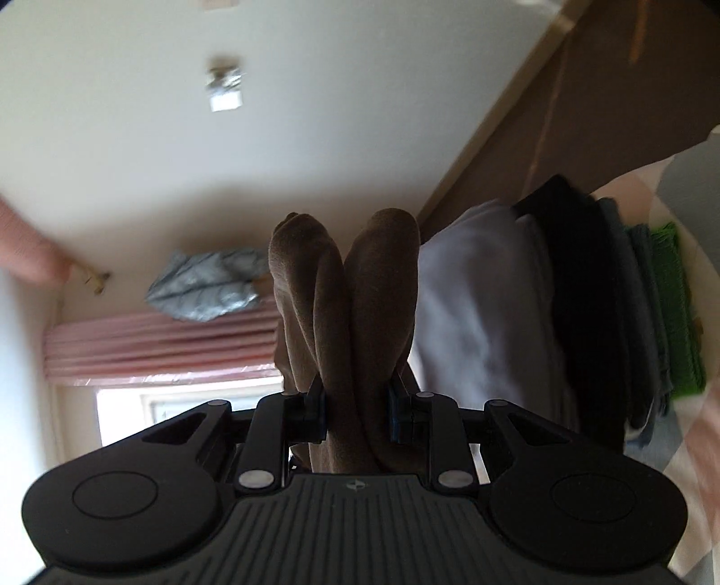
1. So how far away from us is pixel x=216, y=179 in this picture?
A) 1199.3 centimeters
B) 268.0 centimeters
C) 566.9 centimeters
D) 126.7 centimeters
D) 126.7 centimeters
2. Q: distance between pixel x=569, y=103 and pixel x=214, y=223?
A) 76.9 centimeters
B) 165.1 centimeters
B) 165.1 centimeters
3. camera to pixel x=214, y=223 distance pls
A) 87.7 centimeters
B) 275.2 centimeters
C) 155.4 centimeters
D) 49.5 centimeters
C) 155.4 centimeters
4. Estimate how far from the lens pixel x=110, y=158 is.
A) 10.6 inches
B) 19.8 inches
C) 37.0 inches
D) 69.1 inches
C) 37.0 inches
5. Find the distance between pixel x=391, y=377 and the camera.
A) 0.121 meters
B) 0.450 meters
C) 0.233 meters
A) 0.121 meters
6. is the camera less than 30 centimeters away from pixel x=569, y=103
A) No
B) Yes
A) No
